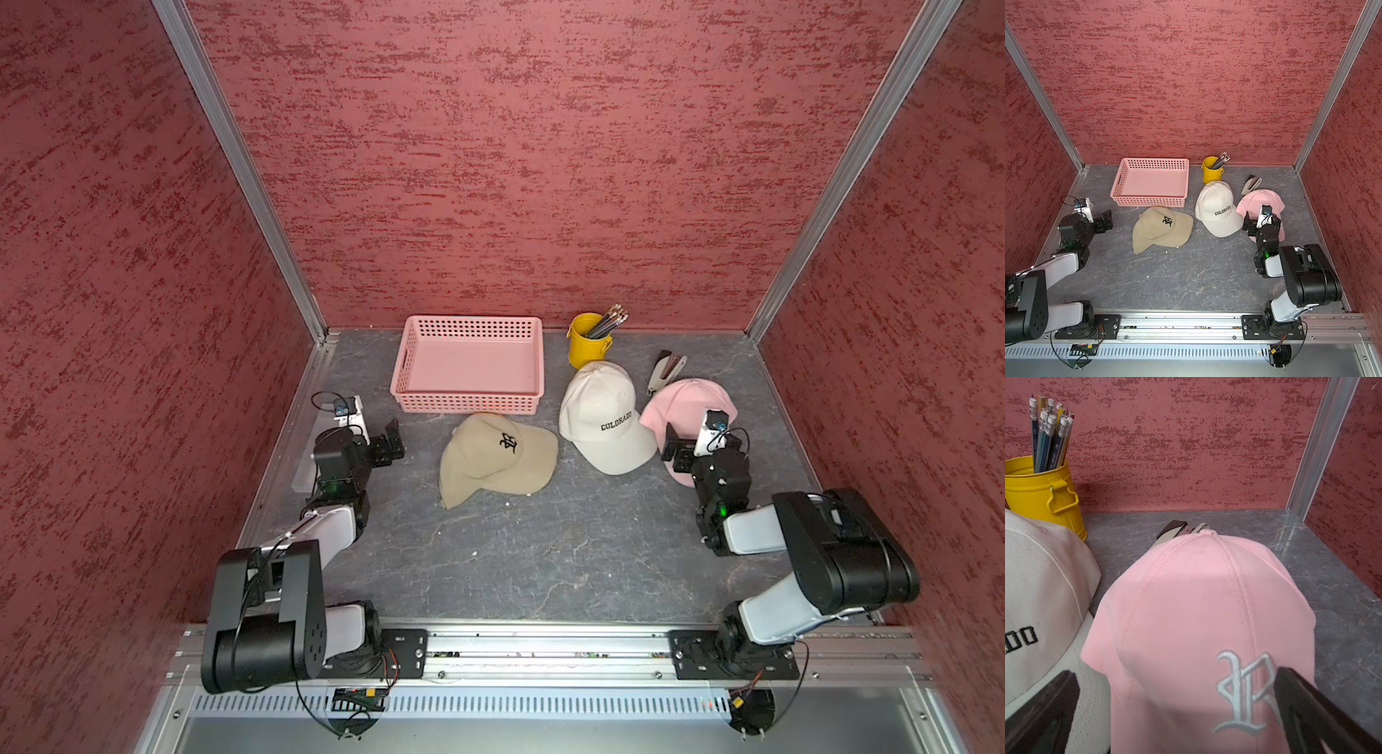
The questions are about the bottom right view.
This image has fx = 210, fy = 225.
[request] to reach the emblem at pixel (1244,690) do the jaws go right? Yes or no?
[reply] Yes.
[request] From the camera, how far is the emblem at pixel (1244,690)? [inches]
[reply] Around 4 inches.
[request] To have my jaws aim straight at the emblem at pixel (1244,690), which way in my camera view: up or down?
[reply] Down.
